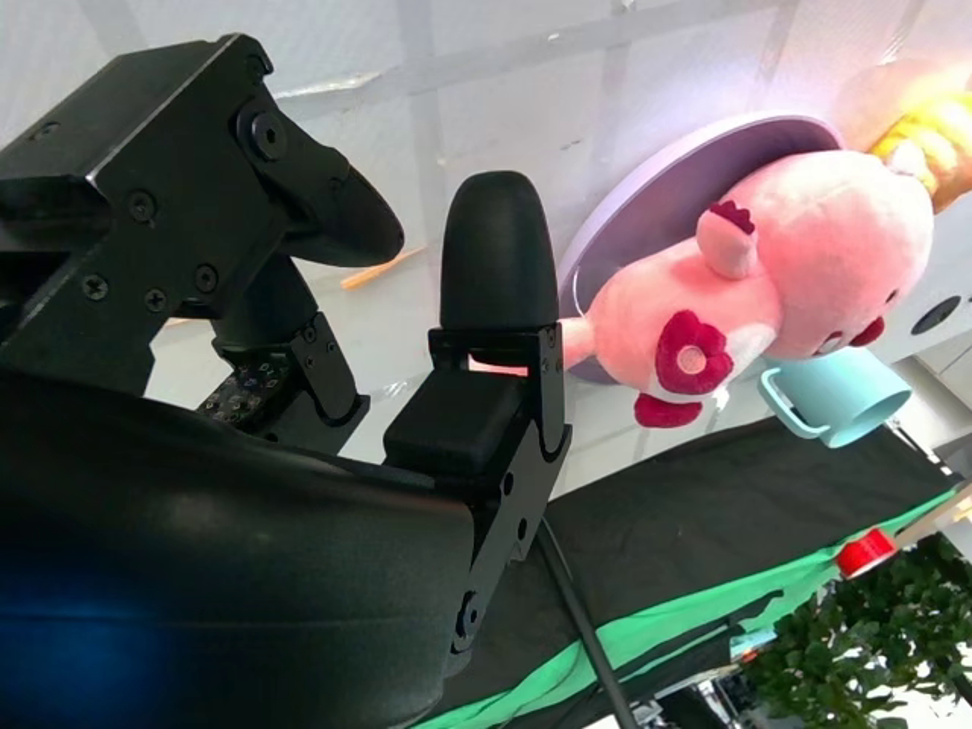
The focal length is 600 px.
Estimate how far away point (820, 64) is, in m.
0.319
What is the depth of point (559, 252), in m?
0.344
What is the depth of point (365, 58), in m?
0.216
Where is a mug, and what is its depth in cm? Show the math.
Position in the image: (845, 394)
Opposite edges: (790, 428), (868, 351)
Span in the image = √((868 - 790)² + (428 - 351)²) = 110 px
Physical span ≈ 9.0 cm
Distance from the camera = focal length · physical span / span in the image = 600 · 9.0 / 110 = 49.1 cm
